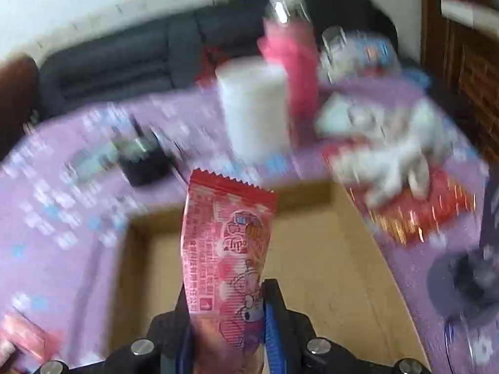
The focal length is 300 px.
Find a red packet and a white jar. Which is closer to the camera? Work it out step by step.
Red packet: at (228, 217), depth ≈ 10.2 cm
White jar: at (253, 87), depth ≈ 31.3 cm
Compare the depths: 10.2 < 31.3
Closer: red packet
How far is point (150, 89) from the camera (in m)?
1.331
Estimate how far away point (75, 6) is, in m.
1.274
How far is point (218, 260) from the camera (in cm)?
9.9
